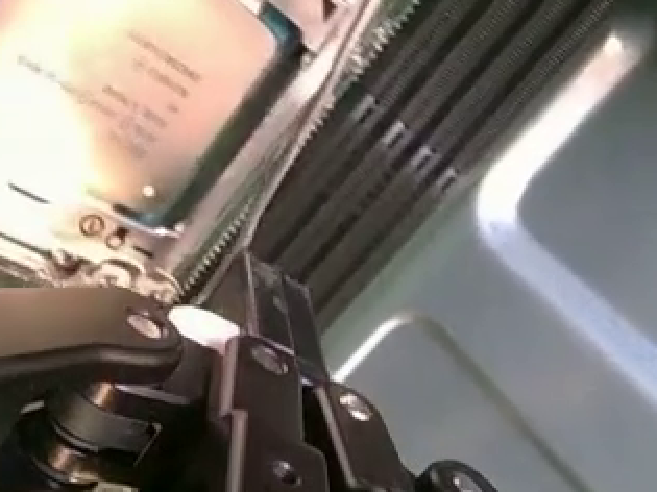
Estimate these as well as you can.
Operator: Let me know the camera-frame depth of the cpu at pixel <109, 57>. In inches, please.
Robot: Maybe 4.9 in.
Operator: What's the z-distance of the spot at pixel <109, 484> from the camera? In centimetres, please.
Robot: Estimated at 10.4 cm.
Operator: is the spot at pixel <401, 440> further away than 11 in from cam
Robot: Nope
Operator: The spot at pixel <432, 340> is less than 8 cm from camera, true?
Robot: Nope
